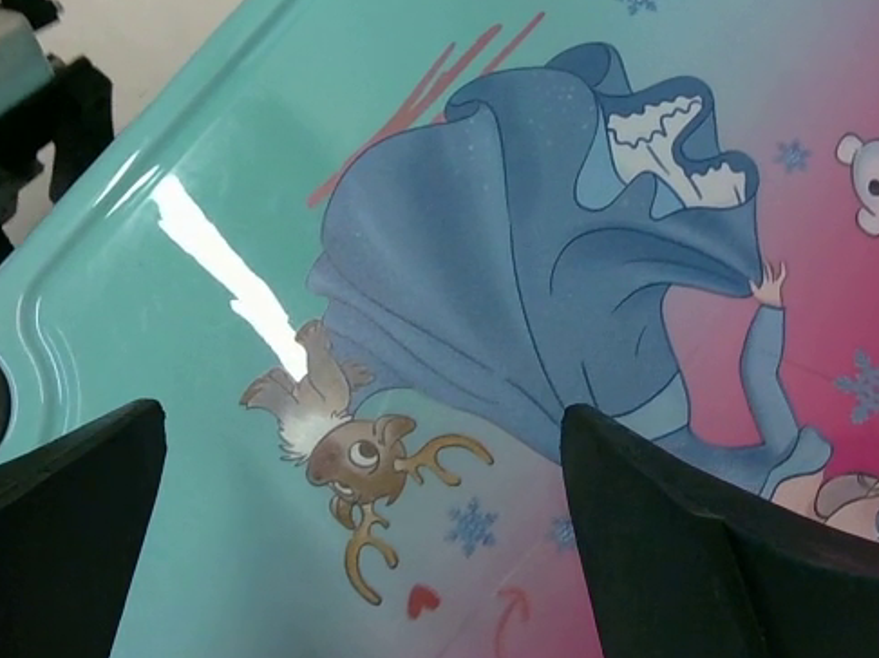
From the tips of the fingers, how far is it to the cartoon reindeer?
5.3 centimeters.
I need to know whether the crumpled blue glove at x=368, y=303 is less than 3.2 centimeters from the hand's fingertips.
Not in frame.
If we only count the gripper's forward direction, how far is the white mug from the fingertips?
Not in frame.
